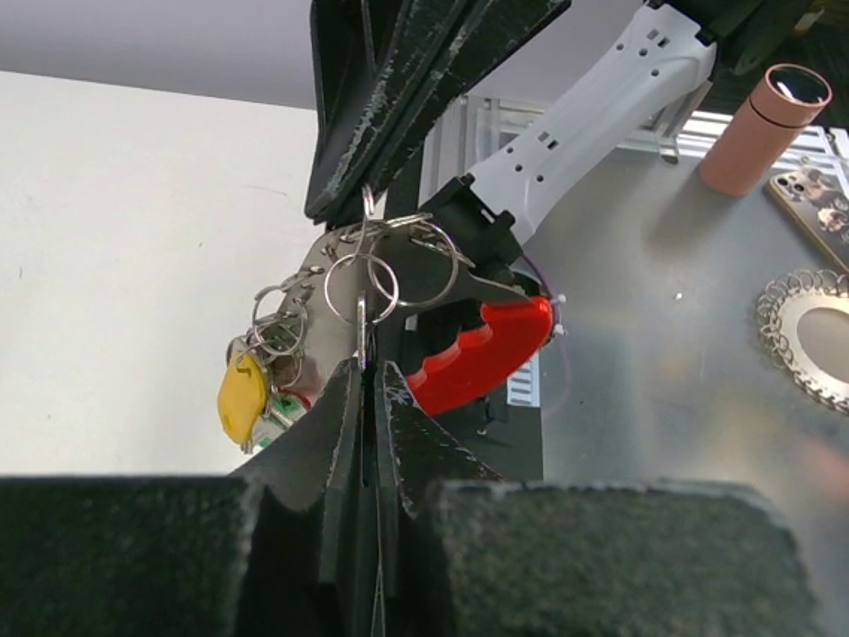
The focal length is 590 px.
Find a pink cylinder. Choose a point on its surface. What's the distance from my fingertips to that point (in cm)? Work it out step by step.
Where the fingertips would meet: pixel (368, 371), depth ≈ 14.9 cm
Pink cylinder: pixel (763, 123), depth ≈ 59.4 cm
Forward = object depth - fingertip depth = 59.4 - 14.9 = 44.5 cm
Right of the fingertips ≈ 40.0 cm
Down from the fingertips ≈ -20.3 cm
Total distance = √(forward² + right² + down²) = √(44.5² + 40.0² + (-20.3)²) = 63.2 cm
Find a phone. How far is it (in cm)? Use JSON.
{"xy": [819, 212], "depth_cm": 65.1}
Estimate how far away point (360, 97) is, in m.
0.148
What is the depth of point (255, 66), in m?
0.718
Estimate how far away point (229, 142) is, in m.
0.668
